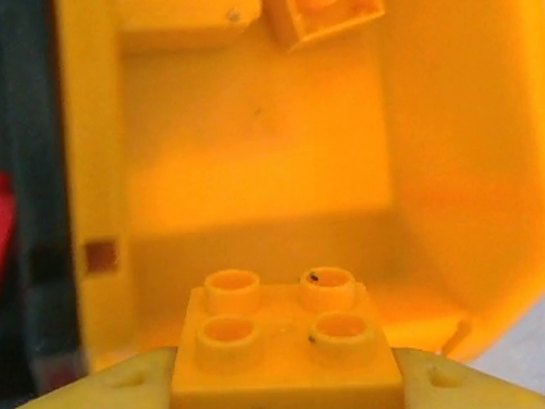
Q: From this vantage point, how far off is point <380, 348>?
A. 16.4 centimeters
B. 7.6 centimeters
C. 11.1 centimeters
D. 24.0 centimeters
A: B
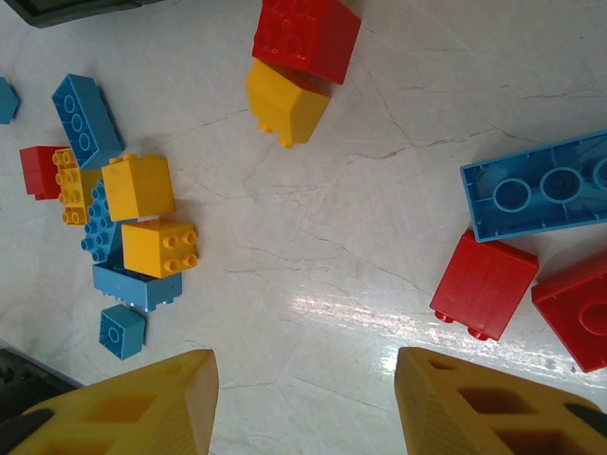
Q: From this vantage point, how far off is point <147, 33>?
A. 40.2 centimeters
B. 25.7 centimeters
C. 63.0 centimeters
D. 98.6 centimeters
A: B
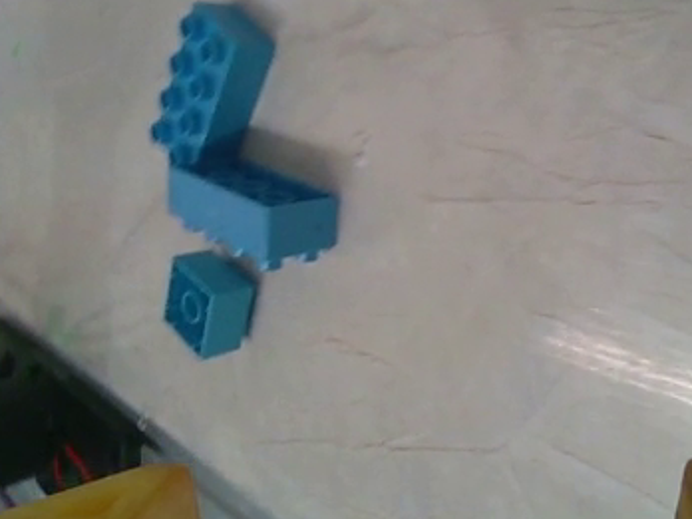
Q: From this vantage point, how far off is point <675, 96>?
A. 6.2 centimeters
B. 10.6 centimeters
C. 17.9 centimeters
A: C
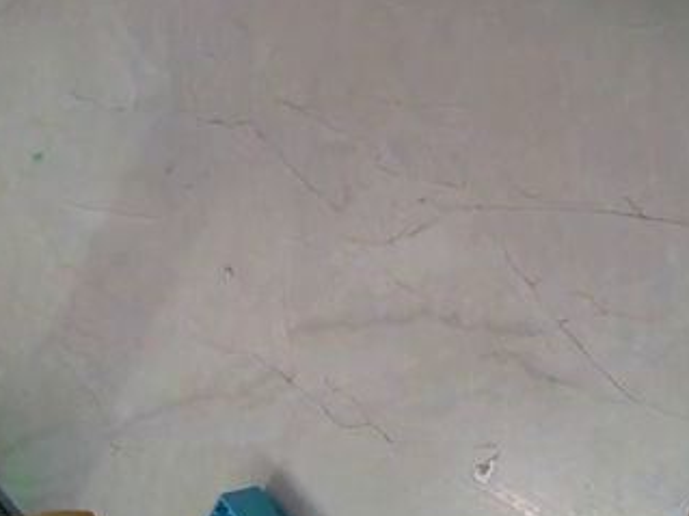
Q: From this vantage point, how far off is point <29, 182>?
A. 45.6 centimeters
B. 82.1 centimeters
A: A
